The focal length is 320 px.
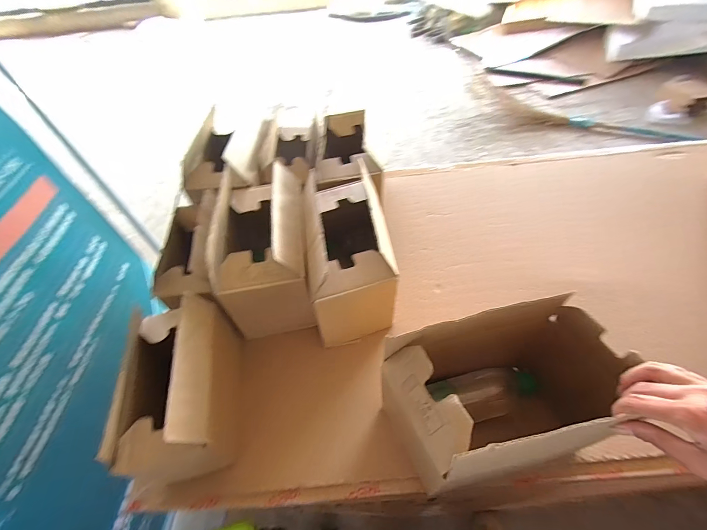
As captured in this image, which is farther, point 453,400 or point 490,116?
point 490,116

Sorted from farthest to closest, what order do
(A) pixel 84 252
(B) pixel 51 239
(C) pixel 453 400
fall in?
(A) pixel 84 252 > (B) pixel 51 239 > (C) pixel 453 400

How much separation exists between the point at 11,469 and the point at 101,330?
0.900 feet

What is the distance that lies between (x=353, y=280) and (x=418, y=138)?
1966mm

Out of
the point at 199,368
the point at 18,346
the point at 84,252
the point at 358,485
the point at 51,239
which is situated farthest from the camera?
the point at 84,252

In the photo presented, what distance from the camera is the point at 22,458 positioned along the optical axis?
573 millimetres

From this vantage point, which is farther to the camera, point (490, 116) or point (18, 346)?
point (490, 116)

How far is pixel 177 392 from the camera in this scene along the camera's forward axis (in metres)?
0.363

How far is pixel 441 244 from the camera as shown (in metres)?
0.700

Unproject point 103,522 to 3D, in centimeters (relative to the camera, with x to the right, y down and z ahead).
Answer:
(-57.7, 59.4, 74.2)

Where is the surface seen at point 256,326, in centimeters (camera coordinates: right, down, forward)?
(-17.9, 11.4, 59.6)

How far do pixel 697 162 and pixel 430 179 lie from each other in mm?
608

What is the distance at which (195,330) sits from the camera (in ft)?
1.369

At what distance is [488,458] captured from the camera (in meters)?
0.268

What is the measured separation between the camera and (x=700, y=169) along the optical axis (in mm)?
745

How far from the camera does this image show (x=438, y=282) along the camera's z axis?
0.642 m

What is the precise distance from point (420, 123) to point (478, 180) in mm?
1620

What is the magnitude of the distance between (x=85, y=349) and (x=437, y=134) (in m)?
2.200

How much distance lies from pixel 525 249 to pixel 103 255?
941mm

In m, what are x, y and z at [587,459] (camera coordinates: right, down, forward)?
(0.327, 0.272, 0.449)

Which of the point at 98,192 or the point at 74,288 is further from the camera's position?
the point at 98,192

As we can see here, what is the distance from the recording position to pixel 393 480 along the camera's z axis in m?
0.447

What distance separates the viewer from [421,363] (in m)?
0.337
